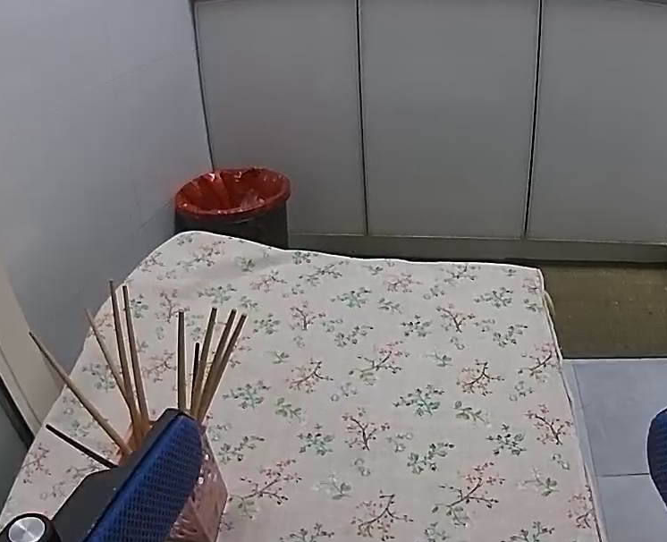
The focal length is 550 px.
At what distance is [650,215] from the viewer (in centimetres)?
119.8

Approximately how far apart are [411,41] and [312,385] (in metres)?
0.812

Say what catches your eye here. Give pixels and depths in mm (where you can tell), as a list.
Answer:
- holder [200, 506]
- tablecloth [392, 484]: 502 mm

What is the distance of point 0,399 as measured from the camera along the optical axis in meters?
0.545

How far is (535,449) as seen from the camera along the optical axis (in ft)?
1.671

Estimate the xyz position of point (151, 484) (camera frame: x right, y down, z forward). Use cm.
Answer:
(-3.6, 4.0, 9.7)

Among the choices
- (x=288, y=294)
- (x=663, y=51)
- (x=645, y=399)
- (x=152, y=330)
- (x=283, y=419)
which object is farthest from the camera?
(x=663, y=51)

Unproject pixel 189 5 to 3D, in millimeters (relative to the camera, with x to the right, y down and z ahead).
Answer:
(-356, -608, 1157)

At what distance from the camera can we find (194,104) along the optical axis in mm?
1243

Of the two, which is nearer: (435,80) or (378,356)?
(378,356)

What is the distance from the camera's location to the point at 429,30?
1094mm

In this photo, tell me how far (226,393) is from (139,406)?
181mm

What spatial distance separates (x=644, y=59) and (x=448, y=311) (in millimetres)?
792

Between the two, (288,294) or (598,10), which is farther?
(598,10)

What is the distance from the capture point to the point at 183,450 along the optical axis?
4.35 inches

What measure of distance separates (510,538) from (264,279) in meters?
0.517

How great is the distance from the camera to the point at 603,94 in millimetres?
1076

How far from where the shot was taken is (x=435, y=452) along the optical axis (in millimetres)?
530
